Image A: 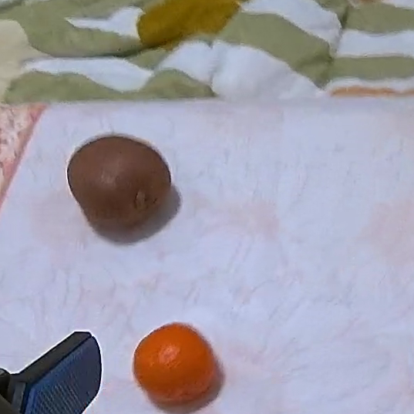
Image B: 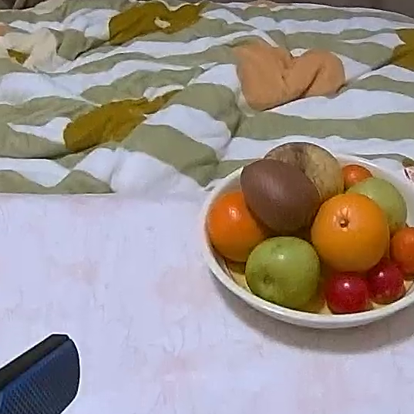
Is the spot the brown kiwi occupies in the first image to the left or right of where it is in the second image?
left
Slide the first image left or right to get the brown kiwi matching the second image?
right
